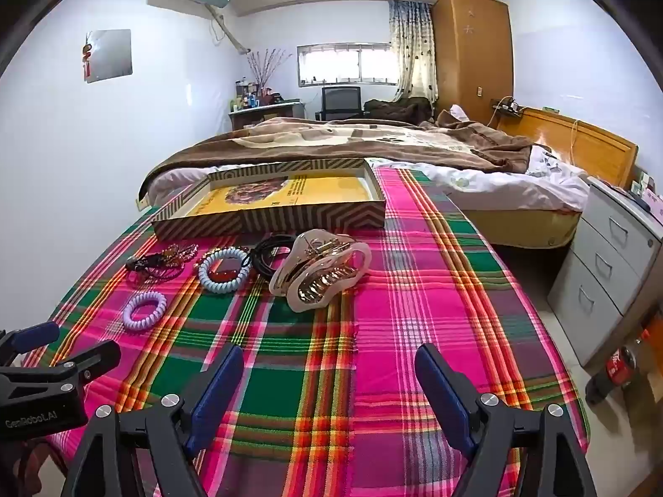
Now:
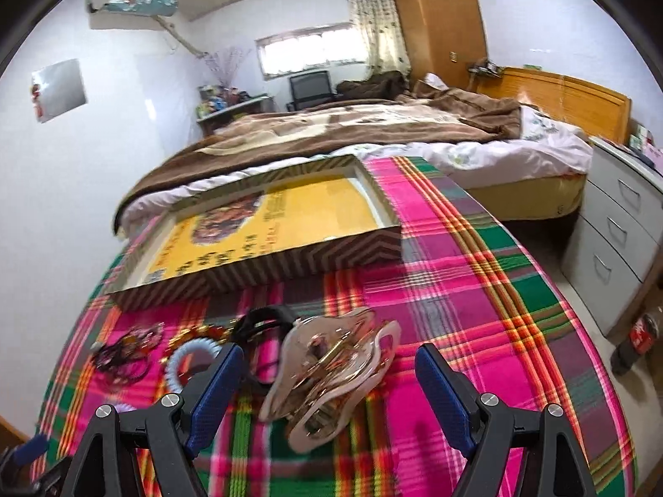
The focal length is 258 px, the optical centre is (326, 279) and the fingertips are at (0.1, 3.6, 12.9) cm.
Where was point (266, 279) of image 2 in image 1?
[285, 226]
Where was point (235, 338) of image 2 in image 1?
[258, 250]
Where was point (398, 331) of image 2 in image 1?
[369, 255]
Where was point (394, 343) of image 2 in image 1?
[365, 262]
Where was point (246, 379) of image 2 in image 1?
[260, 274]
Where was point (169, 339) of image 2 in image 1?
[202, 254]
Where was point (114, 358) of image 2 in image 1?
[149, 263]
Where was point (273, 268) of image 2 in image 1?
[292, 217]
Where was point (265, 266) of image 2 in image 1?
[286, 215]
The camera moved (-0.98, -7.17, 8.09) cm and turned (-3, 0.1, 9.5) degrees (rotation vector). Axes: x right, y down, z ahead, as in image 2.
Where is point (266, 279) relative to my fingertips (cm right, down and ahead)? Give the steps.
Same point in image 1: (285, 226)
Lens distortion: small
Corrected for the turn = (285, 226) rotated by (3, -0.1, -9.5) degrees = (275, 219)
Parallax in y = 219 - 279 = -60 px
Pixels from centre = 219 - 279 = -60 px
Depth = (focal length * move down - pixels from centre * move ahead) / parallax = (258 * (-7.17) - (-60) * 8.09) / (-60) = (-1849.86 - (-485.4)) / (-60) = -1364.46 / (-60) = 22.7 cm
Right of the camera = (x - centre x) * depth / focal length = (266 - 326) * 22.7 / 258 = -5.3 cm
Down from the camera = (y - centre y) * depth / focal length = (279 - 279) * 22.7 / 258 = 0.0 cm
From the fingertips = (right, down, depth) - fingertips = (-5.3, 0.0, 22.7) - (0.1, 3.6, 12.9) = (-5.4, -3.6, 9.8) cm
Would closing now pinch that exact spot? no
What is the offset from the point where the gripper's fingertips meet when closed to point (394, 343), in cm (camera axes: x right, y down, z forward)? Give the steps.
Same point in image 1: (365, 262)
Lens distortion: small
Corrected for the turn = (365, 262) rotated by (3, -0.1, -9.5) degrees = (360, 242)
Parallax in y = 242 - 343 = -101 px
Pixels from centre = 242 - 279 = -37 px
Depth = (focal length * move down - pixels from centre * move ahead) / parallax = (258 * (-7.17) - (-37) * 8.09) / (-101) = (-1849.86 - (-299.33)) / (-101) = -1550.53 / (-101) = 15.4 cm
Right of the camera ~ 4.2 cm
Down from the camera ~ 4.0 cm
From the fingertips = (right, down, depth) - fingertips = (4.2, 4.0, 15.4) - (0.1, 3.6, 12.9) = (4.1, 0.4, 2.5) cm
Would closing now pinch that exact spot? no
